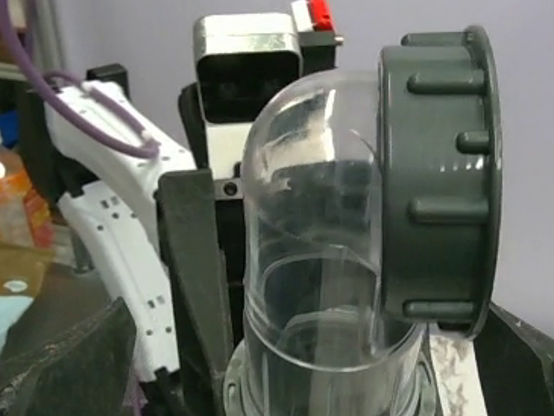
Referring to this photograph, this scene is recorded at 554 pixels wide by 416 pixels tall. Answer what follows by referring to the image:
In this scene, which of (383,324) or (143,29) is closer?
(383,324)

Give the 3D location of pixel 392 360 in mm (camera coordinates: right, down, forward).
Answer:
(31, 40, 154)

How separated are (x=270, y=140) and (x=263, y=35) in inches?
4.69

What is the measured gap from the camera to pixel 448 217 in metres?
0.11

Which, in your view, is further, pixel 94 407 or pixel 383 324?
pixel 383 324

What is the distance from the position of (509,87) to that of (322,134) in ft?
1.94

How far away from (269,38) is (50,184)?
389mm

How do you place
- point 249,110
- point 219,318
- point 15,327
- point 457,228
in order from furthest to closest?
point 15,327 > point 249,110 > point 219,318 > point 457,228

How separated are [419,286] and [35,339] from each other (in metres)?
0.77

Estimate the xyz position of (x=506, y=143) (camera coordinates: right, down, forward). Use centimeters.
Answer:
(26.7, -7.5, 67.9)

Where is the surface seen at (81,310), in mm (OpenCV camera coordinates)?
(-268, 142, 836)

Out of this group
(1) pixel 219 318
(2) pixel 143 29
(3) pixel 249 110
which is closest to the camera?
(1) pixel 219 318

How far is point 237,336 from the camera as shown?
0.26 metres

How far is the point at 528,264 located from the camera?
2.486 ft

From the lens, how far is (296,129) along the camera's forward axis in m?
0.13

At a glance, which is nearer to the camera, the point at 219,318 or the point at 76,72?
the point at 219,318

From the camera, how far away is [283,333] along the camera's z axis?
5.94 inches

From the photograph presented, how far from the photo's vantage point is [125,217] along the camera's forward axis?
57.7cm

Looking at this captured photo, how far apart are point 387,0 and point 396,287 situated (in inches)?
22.62

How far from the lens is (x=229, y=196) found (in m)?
0.26

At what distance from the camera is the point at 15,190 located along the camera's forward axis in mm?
853

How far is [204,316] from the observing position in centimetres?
22.0

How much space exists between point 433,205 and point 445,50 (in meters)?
0.04
